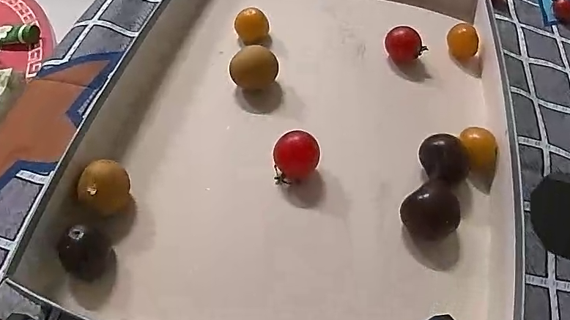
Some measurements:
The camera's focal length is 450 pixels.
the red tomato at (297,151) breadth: 2.2cm.
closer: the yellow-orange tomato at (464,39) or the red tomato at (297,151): The red tomato.
